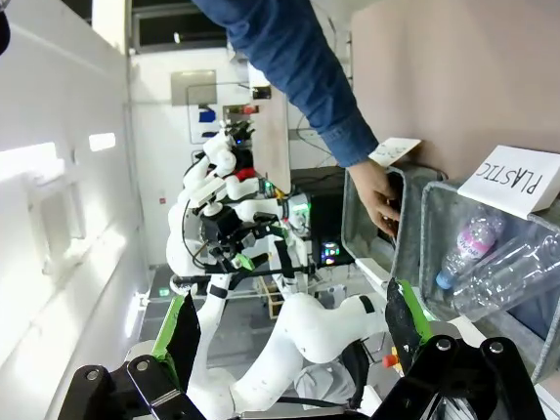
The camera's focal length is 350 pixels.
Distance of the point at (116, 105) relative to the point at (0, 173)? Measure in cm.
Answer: ~306cm
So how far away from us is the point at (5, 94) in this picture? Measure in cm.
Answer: ~174cm
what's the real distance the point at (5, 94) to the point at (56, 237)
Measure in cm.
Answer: ~120cm
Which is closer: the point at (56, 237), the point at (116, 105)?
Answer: the point at (56, 237)
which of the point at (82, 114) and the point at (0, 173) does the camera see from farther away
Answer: the point at (82, 114)
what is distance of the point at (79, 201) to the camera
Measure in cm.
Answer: ~290cm
